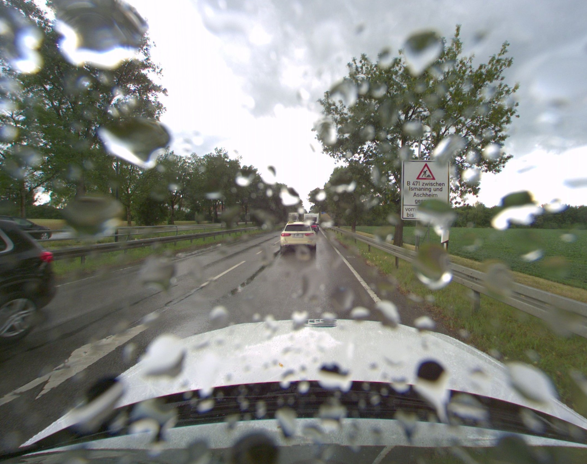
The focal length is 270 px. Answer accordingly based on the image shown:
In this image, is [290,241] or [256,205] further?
[256,205]

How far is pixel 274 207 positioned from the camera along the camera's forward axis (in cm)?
5840

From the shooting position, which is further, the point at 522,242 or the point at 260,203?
the point at 260,203

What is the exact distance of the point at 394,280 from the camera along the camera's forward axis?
626 cm

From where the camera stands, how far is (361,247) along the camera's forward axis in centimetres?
1293

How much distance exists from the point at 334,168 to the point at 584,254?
2813 cm

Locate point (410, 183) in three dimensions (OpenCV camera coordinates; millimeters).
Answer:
(4917, -2012, 10787)

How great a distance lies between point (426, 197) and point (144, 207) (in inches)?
1691

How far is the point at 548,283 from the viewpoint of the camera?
1053 centimetres

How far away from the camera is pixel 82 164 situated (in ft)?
80.6

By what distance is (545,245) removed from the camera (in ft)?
88.4

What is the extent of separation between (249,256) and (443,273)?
8.26 meters

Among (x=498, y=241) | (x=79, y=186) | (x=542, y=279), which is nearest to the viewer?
(x=542, y=279)

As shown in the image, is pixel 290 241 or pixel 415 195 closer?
pixel 415 195

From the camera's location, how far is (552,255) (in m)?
20.2

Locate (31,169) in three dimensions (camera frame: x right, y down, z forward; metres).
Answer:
(-19.63, -4.68, 21.24)

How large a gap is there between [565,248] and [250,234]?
30774 millimetres

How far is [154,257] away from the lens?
462 inches

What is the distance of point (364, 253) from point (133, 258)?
354 inches

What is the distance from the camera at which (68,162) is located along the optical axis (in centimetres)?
2417

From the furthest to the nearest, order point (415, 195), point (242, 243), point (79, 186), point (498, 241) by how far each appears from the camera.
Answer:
point (498, 241) → point (79, 186) → point (242, 243) → point (415, 195)

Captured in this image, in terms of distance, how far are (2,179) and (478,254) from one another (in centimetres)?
3631

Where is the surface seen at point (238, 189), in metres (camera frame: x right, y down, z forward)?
(-8.89, -6.93, 44.11)
